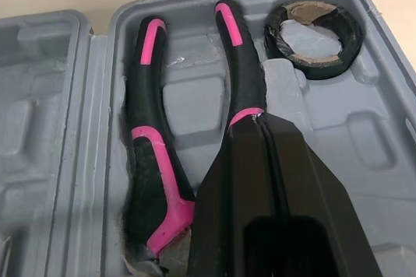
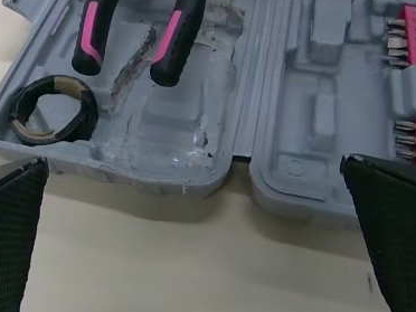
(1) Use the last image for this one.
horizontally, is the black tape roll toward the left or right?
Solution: Left.
